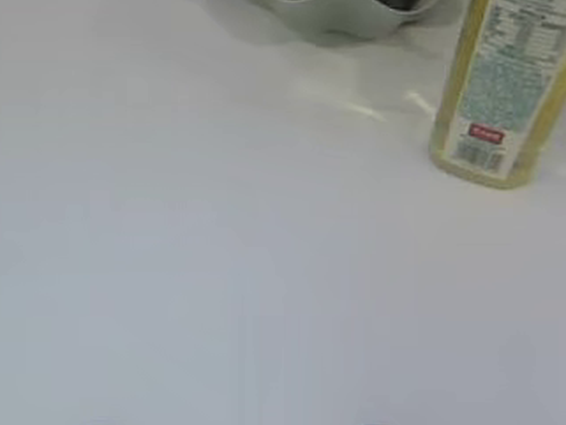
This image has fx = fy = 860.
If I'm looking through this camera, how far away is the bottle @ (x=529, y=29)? 42.3 cm.
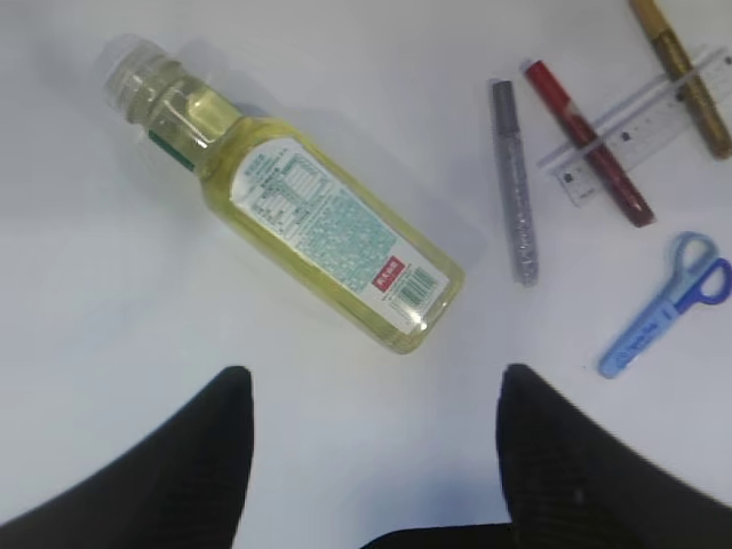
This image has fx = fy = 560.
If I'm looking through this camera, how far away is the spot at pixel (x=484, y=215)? 36.3 cm.
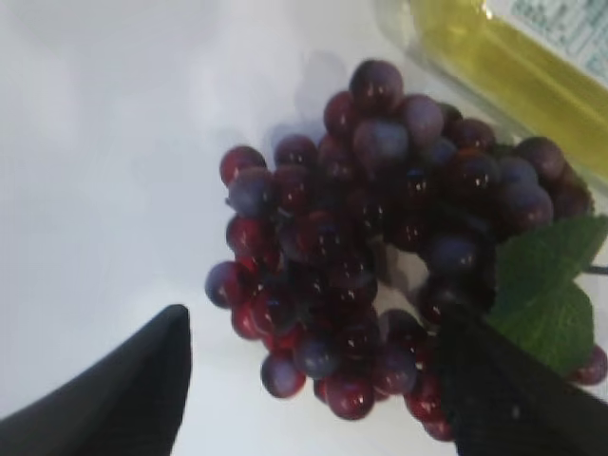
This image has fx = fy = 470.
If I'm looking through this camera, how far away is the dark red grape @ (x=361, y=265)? 16.3 cm.
